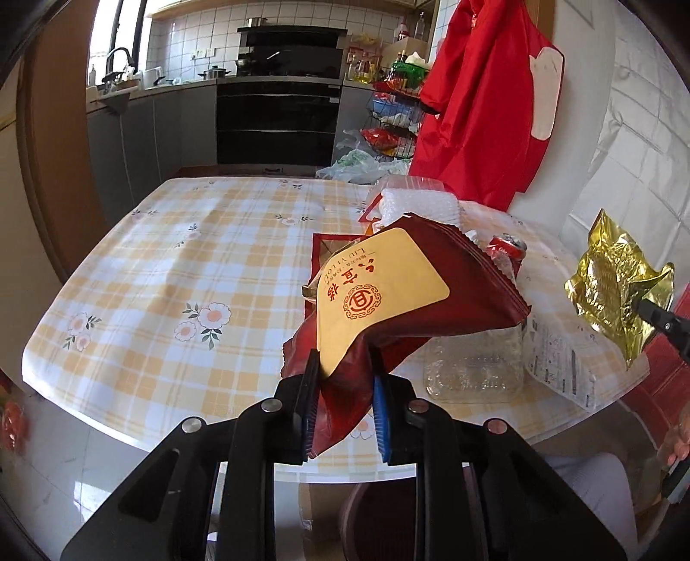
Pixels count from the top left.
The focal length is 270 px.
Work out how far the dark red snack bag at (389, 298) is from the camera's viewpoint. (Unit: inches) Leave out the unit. 4.0
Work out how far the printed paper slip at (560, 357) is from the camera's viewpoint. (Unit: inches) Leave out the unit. 10.2
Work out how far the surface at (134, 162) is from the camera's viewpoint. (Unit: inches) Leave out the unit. 41.0
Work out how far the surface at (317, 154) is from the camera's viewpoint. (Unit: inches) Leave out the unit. 71.5
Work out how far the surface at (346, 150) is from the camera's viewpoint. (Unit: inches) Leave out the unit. 54.2
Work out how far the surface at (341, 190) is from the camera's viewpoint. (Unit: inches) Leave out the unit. 22.6
